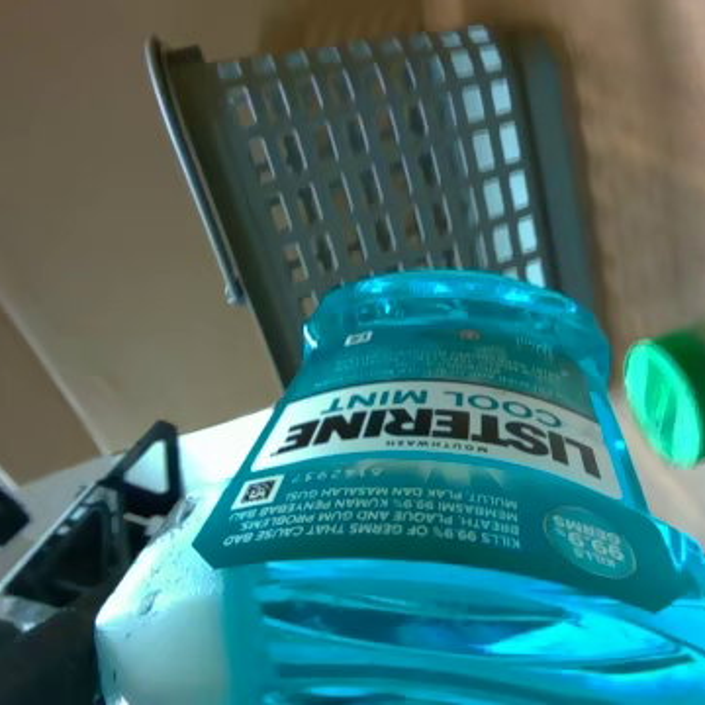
What is the lateral distance, with direction, from the gripper tips to the white label @ <400, 418>? A rough figure will do.
Left 4 mm
Tell me whether the white label @ <400, 418> is above or below the gripper axis in the wrist view, and how far.
A. down 28 mm
B. up 28 mm
B.
